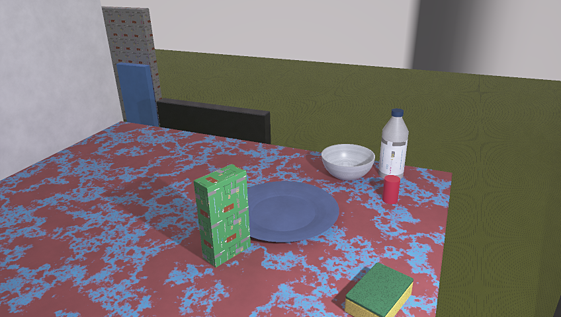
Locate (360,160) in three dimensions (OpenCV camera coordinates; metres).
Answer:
(0.225, 0.006, 1.197)

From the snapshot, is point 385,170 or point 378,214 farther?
point 385,170

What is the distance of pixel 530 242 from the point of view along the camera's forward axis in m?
2.097

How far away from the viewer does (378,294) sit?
2.361 feet

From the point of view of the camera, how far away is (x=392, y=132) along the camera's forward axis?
1092mm

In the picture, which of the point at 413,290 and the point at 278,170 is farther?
the point at 278,170

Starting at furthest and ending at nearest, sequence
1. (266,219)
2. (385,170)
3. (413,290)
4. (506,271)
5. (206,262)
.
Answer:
(506,271) > (385,170) > (266,219) > (206,262) > (413,290)

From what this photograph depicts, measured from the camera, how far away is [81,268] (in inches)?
33.37

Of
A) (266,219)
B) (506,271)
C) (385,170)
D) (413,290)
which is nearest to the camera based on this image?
(413,290)

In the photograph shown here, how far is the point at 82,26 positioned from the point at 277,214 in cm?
90.3

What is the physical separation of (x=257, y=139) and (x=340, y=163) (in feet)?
4.090

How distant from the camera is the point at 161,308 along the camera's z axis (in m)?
0.750

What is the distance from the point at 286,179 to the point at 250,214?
7.70 inches

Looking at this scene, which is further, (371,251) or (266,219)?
(266,219)

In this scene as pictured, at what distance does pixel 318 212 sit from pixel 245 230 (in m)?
0.208

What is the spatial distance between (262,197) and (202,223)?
10.57 inches

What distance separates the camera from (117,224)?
38.60 inches

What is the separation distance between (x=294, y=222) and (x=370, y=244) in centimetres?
17.5

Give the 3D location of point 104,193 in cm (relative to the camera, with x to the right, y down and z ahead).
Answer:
(-45.5, 9.0, 111.0)

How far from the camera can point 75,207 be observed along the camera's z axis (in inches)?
41.43

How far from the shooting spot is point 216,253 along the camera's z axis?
83.1 cm

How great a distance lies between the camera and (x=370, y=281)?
0.747 m

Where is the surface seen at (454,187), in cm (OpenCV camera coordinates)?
(105.1, 17.8, 258.3)
